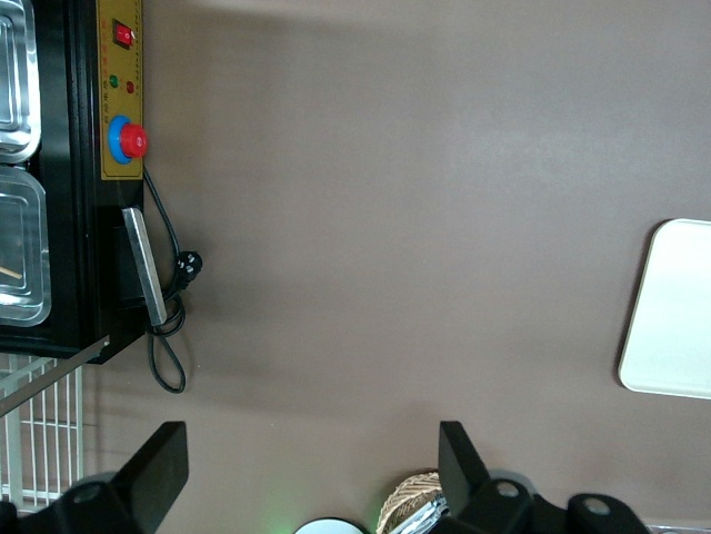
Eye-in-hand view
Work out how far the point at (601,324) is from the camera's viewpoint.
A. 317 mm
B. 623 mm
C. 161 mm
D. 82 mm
B.

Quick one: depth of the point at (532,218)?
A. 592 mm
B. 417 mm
A.

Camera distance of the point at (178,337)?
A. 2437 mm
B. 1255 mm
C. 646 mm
C.

